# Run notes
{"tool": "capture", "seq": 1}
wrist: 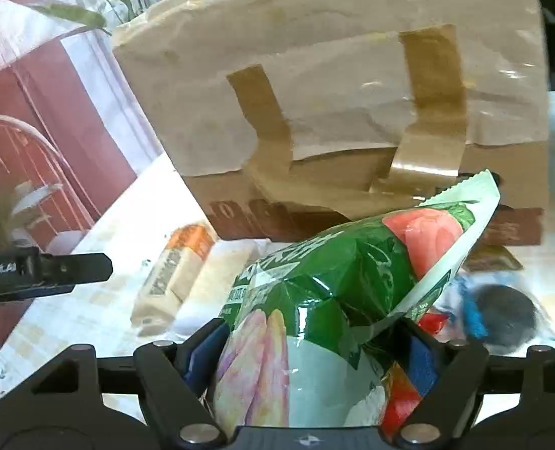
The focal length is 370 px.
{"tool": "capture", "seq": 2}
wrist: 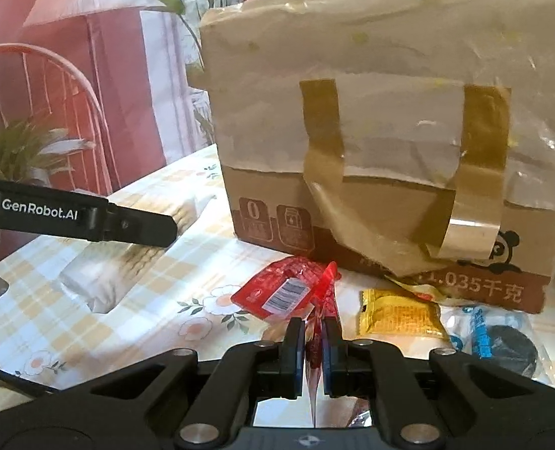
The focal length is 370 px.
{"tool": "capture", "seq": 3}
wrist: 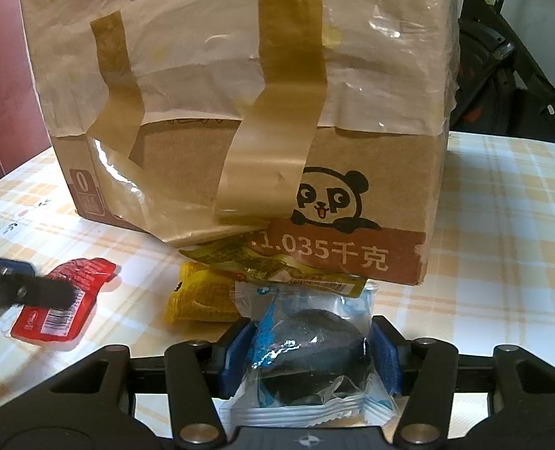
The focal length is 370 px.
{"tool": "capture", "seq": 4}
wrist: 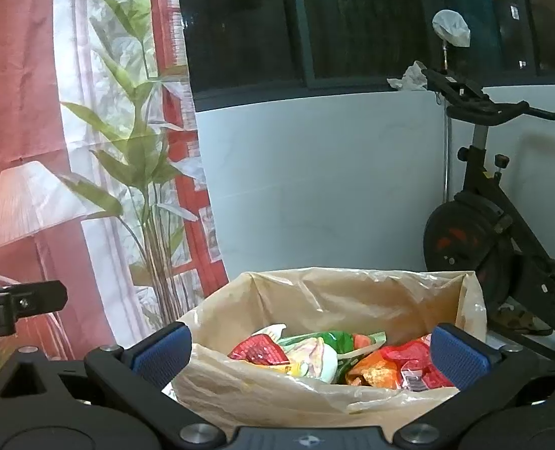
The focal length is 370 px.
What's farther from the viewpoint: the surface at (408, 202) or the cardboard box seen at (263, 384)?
the surface at (408, 202)
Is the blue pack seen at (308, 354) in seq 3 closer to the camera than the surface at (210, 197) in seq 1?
yes
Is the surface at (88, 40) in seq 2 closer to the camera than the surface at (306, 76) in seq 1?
no
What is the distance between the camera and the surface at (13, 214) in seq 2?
~0.116 meters
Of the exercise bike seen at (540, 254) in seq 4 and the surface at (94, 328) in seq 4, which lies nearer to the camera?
the surface at (94, 328) in seq 4
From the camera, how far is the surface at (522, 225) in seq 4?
~1.038 meters
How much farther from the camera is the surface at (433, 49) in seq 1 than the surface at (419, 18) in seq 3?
0.044 meters
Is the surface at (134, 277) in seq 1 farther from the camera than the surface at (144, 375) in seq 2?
yes
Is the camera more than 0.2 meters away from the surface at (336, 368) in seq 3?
no
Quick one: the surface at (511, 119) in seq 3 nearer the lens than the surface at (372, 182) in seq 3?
no
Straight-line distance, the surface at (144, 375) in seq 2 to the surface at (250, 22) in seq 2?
~0.241 meters
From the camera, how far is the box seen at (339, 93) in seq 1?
~0.199 meters
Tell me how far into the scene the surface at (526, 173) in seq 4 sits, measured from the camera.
~1.215 meters
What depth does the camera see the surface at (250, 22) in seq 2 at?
~0.240 meters
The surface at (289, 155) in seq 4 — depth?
~1.306 meters
